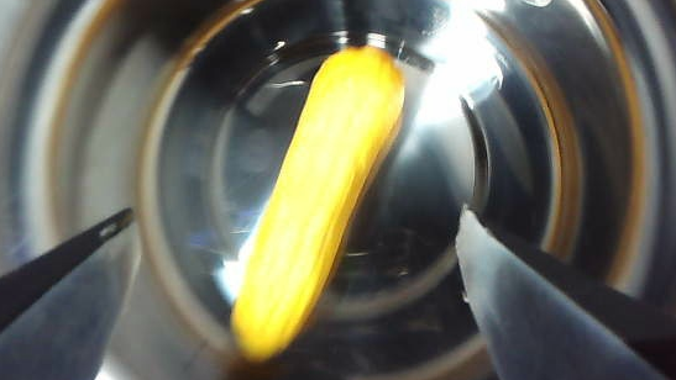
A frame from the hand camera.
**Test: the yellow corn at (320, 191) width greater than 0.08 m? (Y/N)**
N

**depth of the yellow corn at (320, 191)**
0.217 m

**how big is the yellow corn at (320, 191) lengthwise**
0.136 m

